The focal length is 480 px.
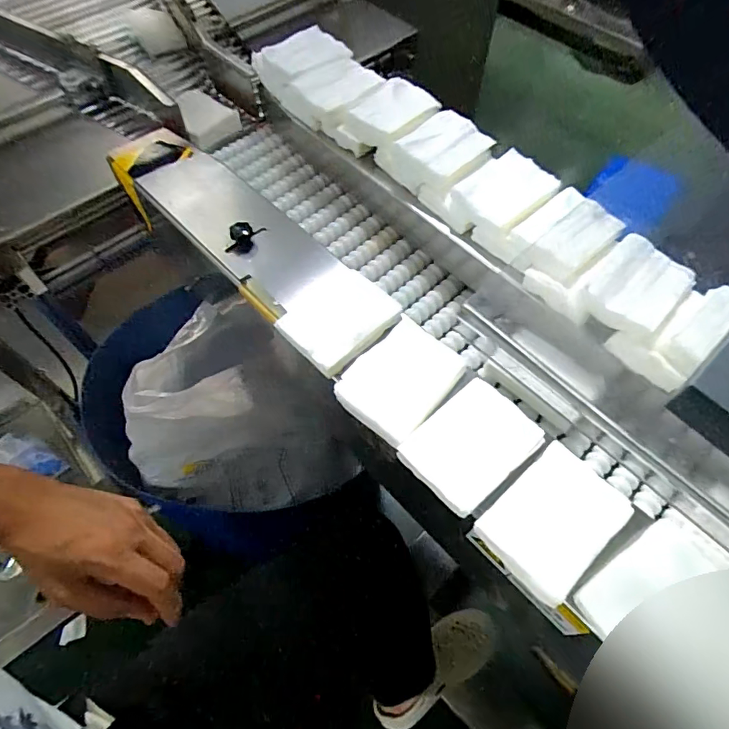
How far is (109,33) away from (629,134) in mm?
1301

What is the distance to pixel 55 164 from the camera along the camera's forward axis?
0.740 m

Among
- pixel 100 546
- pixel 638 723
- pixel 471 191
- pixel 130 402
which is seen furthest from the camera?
pixel 638 723

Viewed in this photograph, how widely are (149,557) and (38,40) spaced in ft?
2.603

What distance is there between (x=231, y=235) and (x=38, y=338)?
0.797 metres

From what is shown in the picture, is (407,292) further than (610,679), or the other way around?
(610,679)

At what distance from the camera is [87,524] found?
0.377 m

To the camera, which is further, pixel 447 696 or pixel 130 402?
pixel 447 696

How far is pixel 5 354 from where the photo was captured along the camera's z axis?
1007mm

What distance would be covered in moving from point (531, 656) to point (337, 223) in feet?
2.813

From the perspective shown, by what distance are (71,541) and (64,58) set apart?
0.732 m

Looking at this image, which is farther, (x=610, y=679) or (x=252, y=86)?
(x=610, y=679)

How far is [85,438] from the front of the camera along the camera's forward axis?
3.772ft

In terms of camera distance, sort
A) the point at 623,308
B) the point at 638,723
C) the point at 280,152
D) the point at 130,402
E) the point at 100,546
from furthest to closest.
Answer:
1. the point at 638,723
2. the point at 280,152
3. the point at 130,402
4. the point at 623,308
5. the point at 100,546

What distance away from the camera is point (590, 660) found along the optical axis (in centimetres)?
88.7

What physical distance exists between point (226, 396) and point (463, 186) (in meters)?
0.418

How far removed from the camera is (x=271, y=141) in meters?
0.696

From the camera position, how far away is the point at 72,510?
383 millimetres

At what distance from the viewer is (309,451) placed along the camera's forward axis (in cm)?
87.6

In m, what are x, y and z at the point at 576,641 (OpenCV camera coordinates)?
(0.396, 0.518, 0.902)

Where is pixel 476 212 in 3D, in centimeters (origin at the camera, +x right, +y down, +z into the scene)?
(11.4, -15.6, 49.3)

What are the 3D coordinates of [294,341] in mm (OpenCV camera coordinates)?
(-63, -20, 434)

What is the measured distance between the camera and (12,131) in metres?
0.734
